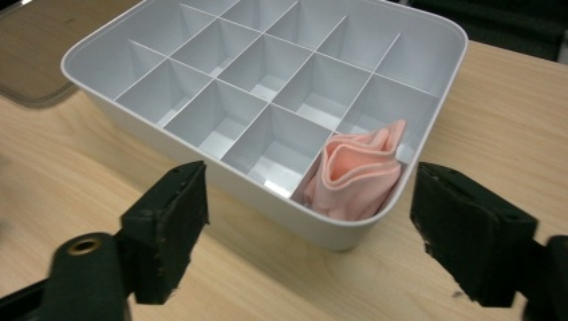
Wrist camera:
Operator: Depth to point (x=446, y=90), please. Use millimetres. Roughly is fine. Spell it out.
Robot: two hundred twenty millimetres
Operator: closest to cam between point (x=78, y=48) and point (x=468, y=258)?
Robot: point (x=468, y=258)
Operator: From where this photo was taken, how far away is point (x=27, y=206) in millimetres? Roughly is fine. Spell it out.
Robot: two hundred sixty-nine millimetres
